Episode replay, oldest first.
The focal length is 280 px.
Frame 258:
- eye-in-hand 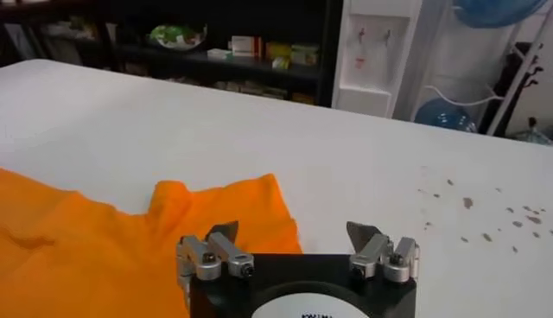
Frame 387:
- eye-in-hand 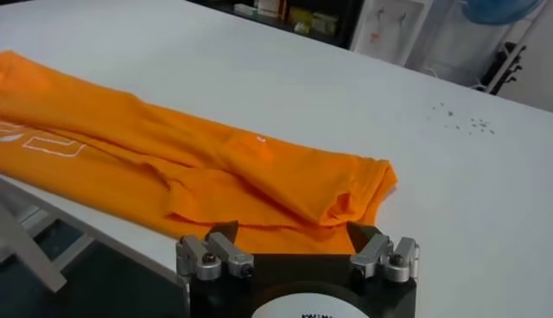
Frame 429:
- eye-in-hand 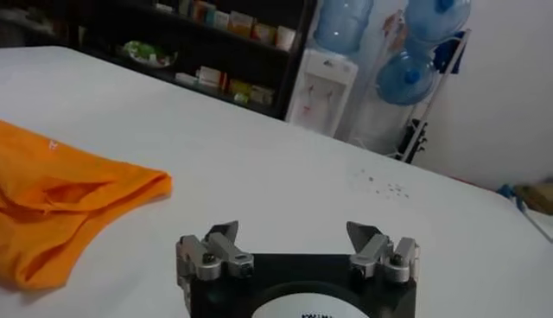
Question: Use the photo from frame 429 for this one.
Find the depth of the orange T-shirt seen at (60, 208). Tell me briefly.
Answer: Around 293 millimeters.

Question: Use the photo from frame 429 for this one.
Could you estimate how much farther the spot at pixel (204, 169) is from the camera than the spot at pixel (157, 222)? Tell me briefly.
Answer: It's 114 millimeters farther away.

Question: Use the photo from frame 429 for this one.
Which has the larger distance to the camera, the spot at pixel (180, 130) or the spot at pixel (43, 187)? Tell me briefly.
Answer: My answer is the spot at pixel (180, 130).

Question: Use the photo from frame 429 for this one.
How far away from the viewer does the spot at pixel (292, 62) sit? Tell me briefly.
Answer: 1662 millimeters, roughly.

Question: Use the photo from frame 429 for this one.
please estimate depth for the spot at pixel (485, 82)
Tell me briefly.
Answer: The spot at pixel (485, 82) sits about 1684 millimeters away.

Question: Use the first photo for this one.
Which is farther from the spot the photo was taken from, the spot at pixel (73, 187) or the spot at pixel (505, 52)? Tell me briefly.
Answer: I'd go with the spot at pixel (505, 52).

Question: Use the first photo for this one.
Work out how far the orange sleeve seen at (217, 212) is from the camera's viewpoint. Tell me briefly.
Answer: It's about 274 millimeters away.

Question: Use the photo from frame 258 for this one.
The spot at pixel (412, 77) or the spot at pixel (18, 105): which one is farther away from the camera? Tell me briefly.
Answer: The spot at pixel (412, 77) is deeper.

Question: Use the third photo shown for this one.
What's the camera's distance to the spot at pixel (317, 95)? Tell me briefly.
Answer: It's about 1576 millimeters away.

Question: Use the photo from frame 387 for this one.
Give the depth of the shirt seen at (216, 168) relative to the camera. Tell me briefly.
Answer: About 321 millimeters from the camera.

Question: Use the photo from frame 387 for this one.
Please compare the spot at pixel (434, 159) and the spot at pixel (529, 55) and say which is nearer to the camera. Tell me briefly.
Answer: The spot at pixel (434, 159), I think.

